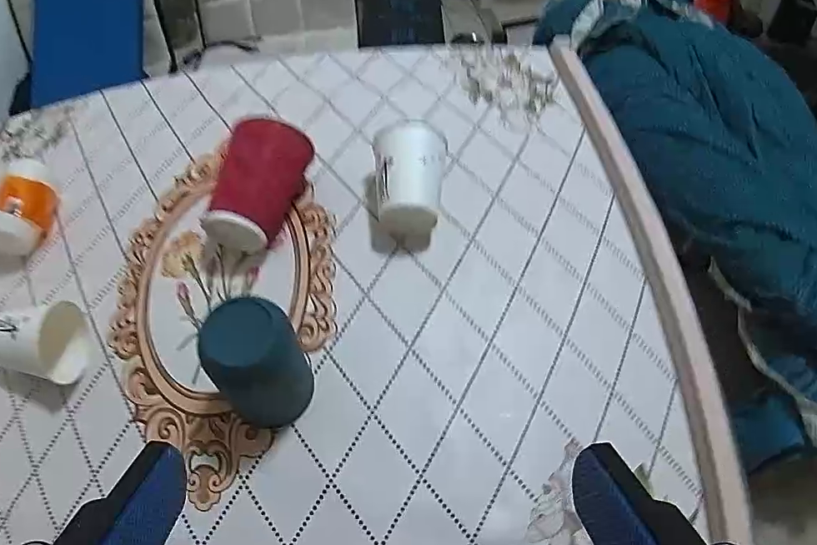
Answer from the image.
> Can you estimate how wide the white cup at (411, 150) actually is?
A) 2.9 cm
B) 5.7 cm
B)
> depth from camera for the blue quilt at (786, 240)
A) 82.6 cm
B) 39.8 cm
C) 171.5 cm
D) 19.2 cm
A)
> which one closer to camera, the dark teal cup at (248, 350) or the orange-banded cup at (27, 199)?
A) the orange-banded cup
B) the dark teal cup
B)
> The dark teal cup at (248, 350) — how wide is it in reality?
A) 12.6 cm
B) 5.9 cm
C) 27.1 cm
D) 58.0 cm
B)
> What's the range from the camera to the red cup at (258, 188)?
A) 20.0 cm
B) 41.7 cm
B)
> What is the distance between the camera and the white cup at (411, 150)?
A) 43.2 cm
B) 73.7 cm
A)
